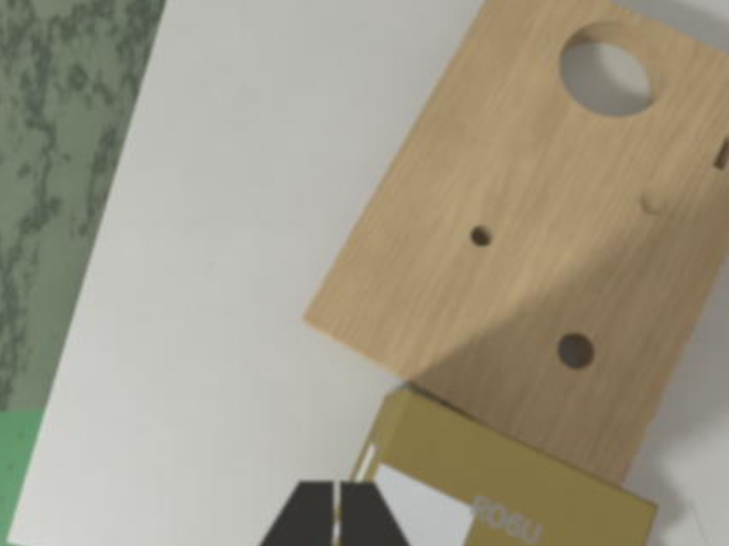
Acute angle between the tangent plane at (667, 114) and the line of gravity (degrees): 90 deg
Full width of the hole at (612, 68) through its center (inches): 2 in
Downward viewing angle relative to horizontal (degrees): 80 deg
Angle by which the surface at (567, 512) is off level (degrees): 0 deg
